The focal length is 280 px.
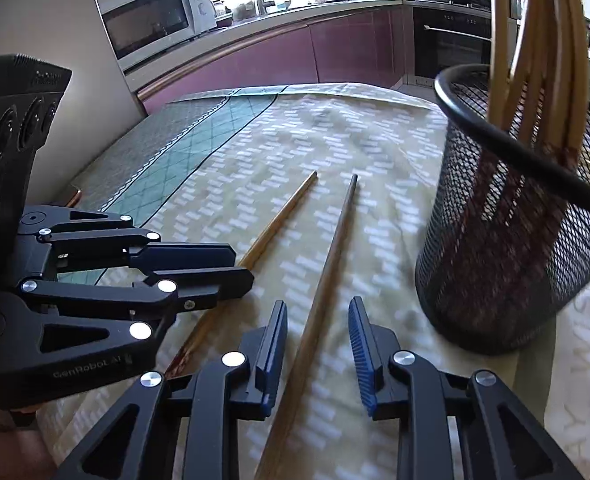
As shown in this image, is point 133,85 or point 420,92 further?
point 420,92

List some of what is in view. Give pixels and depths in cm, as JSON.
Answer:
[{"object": "darker chopstick", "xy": [332, 258], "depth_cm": 14.4}]

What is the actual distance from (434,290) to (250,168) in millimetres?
167

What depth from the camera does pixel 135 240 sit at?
4.94 inches

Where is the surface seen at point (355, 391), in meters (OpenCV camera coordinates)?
(0.024, 0.064, 0.101)

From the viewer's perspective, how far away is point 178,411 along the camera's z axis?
64 mm

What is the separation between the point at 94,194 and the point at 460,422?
38.7 centimetres

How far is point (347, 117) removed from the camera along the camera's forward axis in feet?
0.753

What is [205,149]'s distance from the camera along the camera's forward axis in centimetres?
25.8

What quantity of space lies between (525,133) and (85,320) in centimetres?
17.1

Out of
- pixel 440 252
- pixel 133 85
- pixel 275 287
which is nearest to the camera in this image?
pixel 440 252

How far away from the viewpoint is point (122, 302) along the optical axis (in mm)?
85

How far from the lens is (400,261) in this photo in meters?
0.134

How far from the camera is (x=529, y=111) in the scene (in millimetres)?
66

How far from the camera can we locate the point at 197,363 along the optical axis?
0.123 metres

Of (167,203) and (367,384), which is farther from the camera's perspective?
(167,203)

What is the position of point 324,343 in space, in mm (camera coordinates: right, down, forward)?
(13, 47, 118)

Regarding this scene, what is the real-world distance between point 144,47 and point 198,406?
2.927ft
